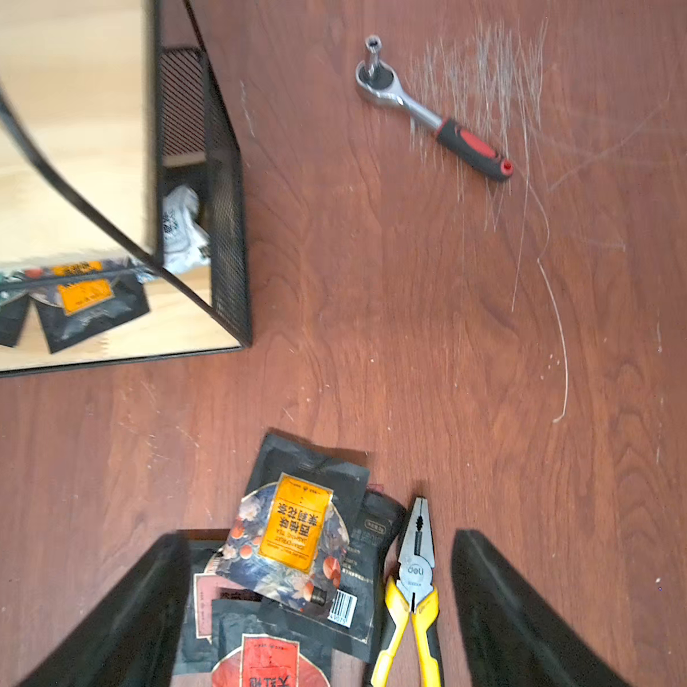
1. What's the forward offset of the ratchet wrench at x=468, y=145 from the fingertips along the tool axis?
276 millimetres
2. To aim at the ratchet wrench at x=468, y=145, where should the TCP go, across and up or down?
right by 111 millimetres / up by 80 millimetres
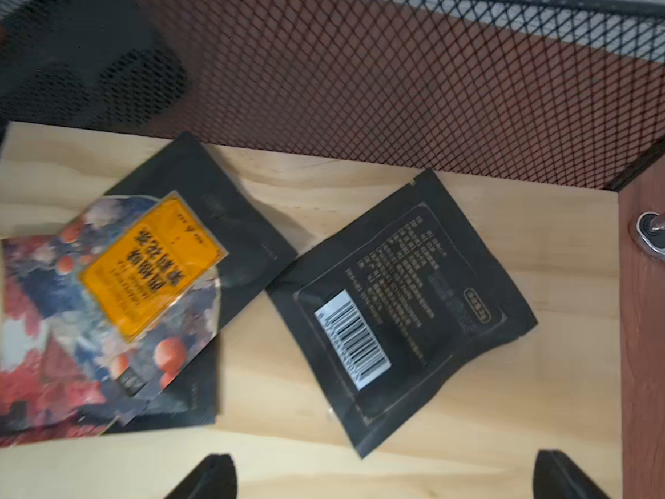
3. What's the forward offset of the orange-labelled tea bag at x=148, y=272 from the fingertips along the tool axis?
75 millimetres
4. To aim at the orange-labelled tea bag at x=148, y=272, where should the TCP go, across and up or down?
left by 100 millimetres / up by 13 millimetres
